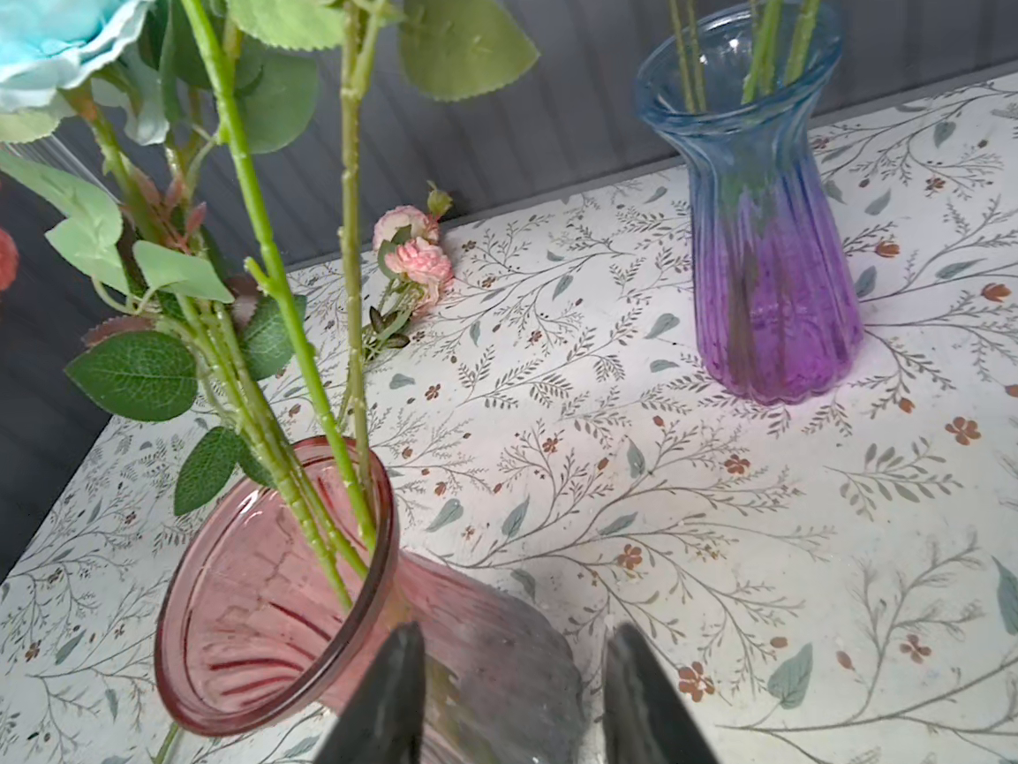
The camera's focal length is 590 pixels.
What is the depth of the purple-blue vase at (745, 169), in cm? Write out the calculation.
Physical size ≈ 22.4 cm
Edge pixels: (734, 8), (761, 401)
Apparent size = √((761 - 734)² + (401 - 8)²) = 394 px
Depth = focal length · physical size / apparent size = 590 · 22.4 / 394 = 33.5 cm
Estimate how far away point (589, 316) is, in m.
0.54
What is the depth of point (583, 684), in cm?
34.7
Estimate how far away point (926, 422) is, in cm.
36.1
